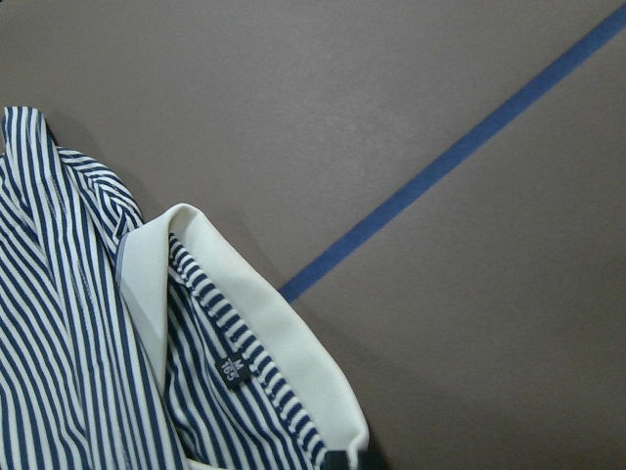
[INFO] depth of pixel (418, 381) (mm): 184
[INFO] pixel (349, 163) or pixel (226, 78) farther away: pixel (226, 78)
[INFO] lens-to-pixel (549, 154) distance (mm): 206
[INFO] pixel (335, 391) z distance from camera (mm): 183
